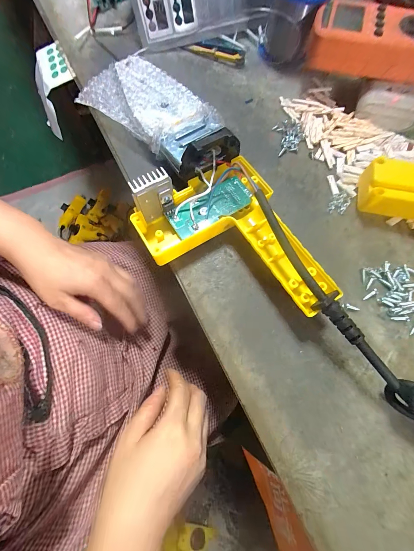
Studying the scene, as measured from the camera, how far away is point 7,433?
16.2 cm

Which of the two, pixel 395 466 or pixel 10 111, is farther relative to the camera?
pixel 10 111

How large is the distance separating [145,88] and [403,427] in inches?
14.90

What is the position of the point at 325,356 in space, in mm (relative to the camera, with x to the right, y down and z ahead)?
(95, 65, 195)

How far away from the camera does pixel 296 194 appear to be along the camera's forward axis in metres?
0.243

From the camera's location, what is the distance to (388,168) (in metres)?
0.219

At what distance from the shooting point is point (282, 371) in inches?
7.42

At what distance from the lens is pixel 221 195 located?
0.725 feet

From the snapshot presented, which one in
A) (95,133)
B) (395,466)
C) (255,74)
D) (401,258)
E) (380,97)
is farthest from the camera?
(95,133)

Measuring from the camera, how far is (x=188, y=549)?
69.5cm

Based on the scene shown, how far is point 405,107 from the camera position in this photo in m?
0.258

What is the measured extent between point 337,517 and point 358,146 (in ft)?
1.072

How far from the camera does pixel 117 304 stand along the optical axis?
0.930 feet

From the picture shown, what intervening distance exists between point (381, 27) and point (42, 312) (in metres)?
0.459

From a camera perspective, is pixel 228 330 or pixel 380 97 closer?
pixel 228 330

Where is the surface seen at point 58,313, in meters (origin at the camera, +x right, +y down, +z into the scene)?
(-0.169, 0.044, 0.275)

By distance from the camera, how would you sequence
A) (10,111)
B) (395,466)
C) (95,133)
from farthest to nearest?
(10,111) > (95,133) > (395,466)

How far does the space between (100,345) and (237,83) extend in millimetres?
365

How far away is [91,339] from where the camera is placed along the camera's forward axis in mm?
291

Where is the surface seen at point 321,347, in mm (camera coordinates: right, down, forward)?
(93, 59, 197)

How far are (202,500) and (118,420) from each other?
2.416ft

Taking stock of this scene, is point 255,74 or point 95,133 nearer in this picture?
point 255,74

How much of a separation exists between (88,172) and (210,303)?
1.242 m
